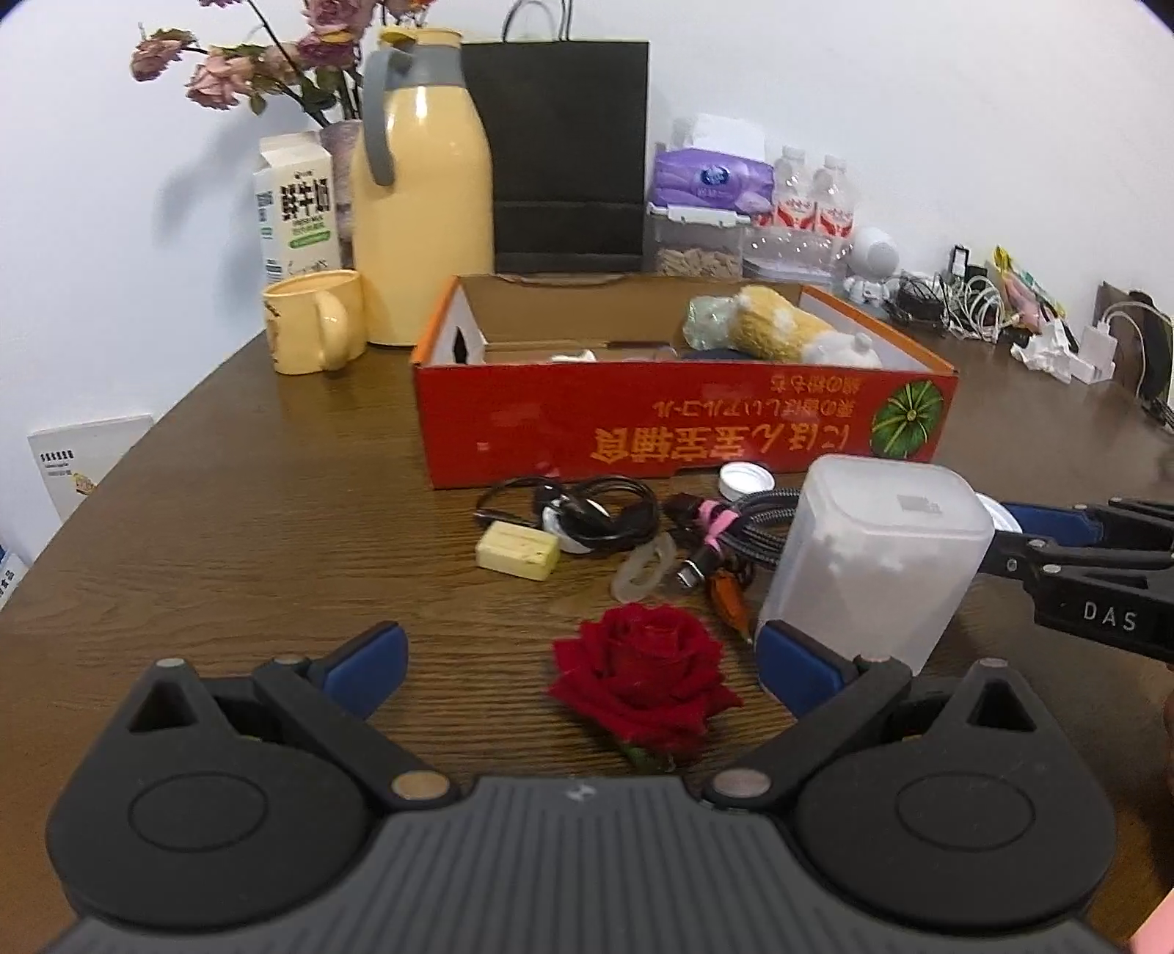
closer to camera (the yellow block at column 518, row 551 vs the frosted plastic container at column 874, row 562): the frosted plastic container
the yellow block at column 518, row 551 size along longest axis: 3.6 cm
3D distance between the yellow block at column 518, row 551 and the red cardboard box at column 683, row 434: 11.1 cm
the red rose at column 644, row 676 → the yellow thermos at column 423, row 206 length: 42.9 cm
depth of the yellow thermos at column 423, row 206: 41.6 cm
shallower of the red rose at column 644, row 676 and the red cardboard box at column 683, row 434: the red rose
